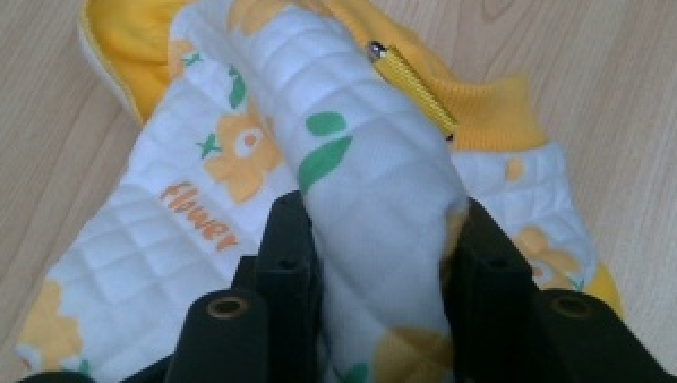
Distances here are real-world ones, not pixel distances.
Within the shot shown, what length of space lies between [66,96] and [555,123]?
183 millimetres

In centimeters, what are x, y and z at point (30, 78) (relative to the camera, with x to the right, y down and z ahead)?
(-11.7, -4.3, 18.2)

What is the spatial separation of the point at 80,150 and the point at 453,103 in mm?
134

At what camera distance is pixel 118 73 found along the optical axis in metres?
0.174

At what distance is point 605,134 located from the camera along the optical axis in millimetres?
186

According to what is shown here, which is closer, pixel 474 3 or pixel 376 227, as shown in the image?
pixel 376 227

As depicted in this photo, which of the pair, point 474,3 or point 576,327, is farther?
point 474,3

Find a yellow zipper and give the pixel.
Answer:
(413,87)

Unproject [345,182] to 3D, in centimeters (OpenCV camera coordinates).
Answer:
(0.1, -0.2, 8.4)

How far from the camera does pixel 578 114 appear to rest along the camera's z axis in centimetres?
18.7

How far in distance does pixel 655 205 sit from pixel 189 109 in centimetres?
16.8

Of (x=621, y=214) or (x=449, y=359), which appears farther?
(x=621, y=214)

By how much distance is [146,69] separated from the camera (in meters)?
0.176

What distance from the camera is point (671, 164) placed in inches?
7.27

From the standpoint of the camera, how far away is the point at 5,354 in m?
0.166

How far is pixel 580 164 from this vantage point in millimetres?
184

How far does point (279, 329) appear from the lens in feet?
0.252

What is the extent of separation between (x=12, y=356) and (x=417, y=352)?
6.19 inches
